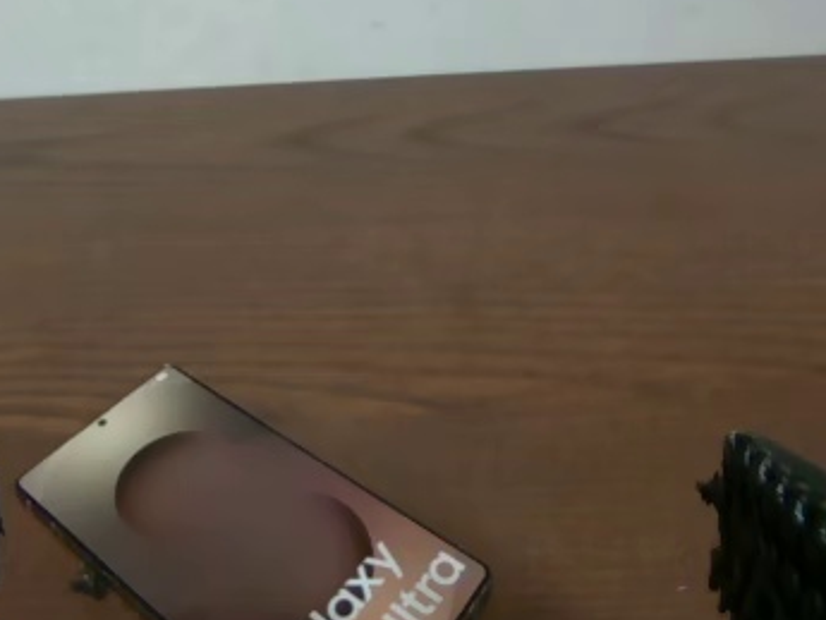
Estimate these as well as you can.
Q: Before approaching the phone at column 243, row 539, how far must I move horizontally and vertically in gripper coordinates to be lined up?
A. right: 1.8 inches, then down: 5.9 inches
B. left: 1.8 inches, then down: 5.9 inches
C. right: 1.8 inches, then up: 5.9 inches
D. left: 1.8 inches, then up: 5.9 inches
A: B
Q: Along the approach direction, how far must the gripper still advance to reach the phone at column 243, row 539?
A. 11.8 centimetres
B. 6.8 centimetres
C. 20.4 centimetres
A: A
